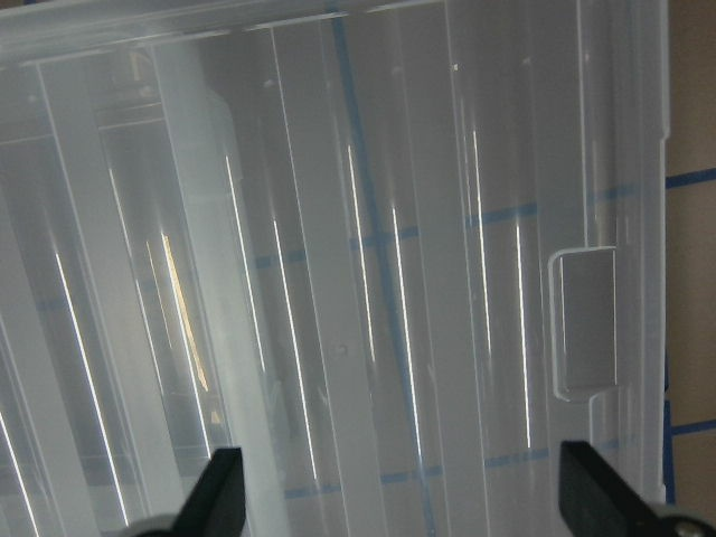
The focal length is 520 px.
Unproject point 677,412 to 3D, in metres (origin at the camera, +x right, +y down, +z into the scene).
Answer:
(0.303, 0.138, 0.496)

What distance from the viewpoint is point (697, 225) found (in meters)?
0.454

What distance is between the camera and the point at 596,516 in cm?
12.3

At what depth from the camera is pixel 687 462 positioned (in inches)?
19.99

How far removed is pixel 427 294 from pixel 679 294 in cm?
27.6

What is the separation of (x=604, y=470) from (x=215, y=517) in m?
0.093

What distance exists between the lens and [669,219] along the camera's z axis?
1.490ft

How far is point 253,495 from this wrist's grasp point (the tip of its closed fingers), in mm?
247

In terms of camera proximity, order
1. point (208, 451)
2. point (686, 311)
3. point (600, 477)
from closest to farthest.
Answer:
point (600, 477)
point (208, 451)
point (686, 311)

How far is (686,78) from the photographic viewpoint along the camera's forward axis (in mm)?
427

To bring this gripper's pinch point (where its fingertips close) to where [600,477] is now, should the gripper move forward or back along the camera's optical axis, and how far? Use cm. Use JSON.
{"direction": "back", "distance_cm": 3.7}

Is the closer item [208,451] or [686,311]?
[208,451]

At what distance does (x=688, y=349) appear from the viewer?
0.481m

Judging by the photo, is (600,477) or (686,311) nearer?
(600,477)

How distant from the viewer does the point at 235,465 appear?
138 millimetres

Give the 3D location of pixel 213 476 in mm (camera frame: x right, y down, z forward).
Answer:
(-36, 51, 129)

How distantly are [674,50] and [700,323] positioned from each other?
24.1 cm

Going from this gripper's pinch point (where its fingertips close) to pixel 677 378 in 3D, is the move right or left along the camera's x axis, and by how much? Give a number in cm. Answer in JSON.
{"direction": "right", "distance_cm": 28.6}

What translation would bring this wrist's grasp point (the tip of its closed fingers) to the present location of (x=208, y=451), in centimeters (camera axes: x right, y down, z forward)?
(-11.6, 6.9, 19.9)

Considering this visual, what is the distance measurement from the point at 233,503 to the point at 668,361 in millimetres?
476

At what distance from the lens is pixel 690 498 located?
0.517 m

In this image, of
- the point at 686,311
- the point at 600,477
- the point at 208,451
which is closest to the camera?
the point at 600,477

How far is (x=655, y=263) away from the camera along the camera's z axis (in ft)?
0.967

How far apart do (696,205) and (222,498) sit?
473mm

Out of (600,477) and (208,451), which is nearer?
(600,477)

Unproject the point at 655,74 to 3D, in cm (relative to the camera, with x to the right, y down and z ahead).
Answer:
(14.9, -9.8, 26.2)

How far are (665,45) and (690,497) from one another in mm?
465
